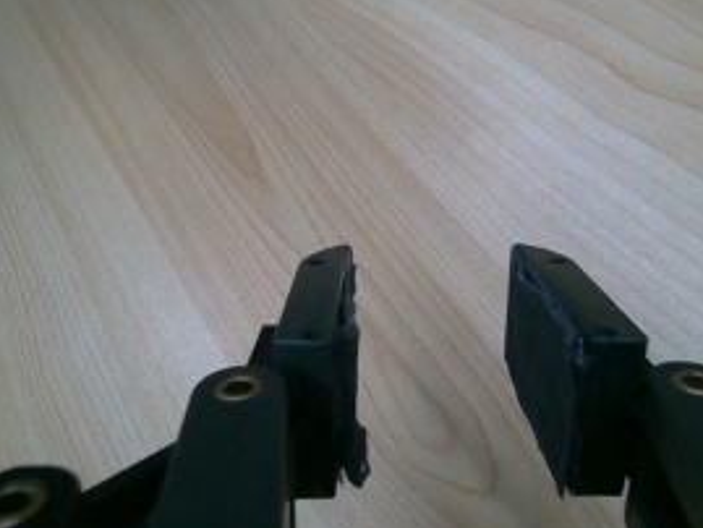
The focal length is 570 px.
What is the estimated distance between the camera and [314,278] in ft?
0.289

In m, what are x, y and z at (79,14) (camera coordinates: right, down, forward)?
(-0.122, -0.112, 0.258)

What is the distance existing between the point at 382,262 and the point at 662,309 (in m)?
0.074

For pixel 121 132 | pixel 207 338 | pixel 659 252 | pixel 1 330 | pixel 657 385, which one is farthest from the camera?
pixel 121 132

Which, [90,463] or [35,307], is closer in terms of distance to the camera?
[90,463]

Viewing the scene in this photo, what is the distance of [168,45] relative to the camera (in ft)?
0.760

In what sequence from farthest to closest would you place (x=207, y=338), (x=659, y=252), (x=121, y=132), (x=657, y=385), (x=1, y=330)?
(x=121, y=132), (x=1, y=330), (x=207, y=338), (x=659, y=252), (x=657, y=385)

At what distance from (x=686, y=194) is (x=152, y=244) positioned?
0.160m

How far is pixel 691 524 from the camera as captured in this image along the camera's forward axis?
0.054 m

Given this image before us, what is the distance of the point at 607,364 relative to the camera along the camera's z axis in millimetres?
68

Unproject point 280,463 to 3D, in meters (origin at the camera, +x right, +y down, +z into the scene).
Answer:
(-0.007, 0.020, 0.057)

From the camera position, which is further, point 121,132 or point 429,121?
point 121,132

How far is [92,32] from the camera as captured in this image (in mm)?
249

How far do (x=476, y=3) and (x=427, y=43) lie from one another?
0.024 meters

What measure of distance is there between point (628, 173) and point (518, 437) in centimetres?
7.9

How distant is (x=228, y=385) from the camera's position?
70 mm

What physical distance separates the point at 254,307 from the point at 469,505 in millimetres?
79

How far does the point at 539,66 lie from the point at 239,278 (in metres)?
0.116

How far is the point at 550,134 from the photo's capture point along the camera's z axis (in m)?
0.166

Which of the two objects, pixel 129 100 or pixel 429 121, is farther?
pixel 129 100

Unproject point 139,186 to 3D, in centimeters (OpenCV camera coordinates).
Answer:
(-7.3, -2.7, 20.1)

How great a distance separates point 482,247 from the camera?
0.513 ft

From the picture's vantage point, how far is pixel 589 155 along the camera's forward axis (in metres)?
0.159
